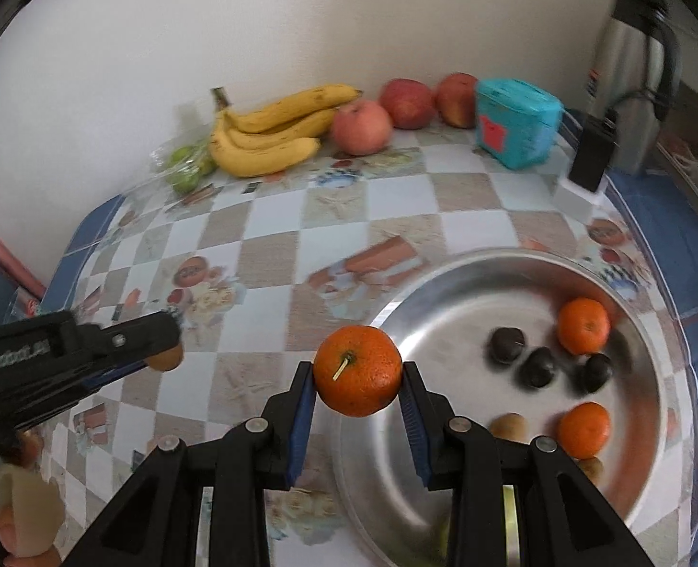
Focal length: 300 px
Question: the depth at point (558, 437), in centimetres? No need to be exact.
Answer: 13 centimetres or so.

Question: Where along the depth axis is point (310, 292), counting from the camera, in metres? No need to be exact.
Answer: I'd say 0.24 metres.

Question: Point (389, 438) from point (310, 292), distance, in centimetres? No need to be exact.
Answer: Around 13 centimetres, point to point.

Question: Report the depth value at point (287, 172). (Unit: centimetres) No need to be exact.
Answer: Estimated at 35 centimetres.

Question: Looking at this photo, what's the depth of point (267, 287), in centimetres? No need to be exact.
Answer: The camera is 26 centimetres from point (267, 287).

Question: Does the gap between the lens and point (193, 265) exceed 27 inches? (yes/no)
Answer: No

